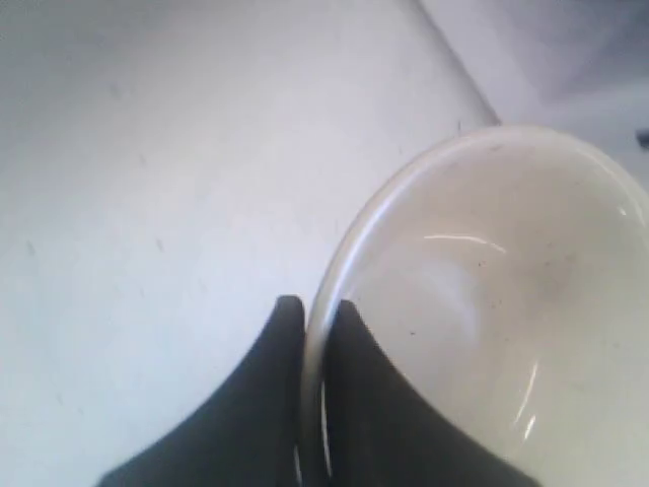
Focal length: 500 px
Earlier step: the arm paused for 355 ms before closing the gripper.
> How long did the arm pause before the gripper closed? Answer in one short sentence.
The arm paused for 355 ms.
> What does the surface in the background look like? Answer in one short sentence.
It is a pale, whitish surface with small, faint dark marks scattered over it.
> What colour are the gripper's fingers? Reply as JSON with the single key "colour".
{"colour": "black"}
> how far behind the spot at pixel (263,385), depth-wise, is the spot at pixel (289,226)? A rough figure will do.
My estimate is 7 inches.
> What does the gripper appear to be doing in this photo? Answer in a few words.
Gripping a bowl by its rim
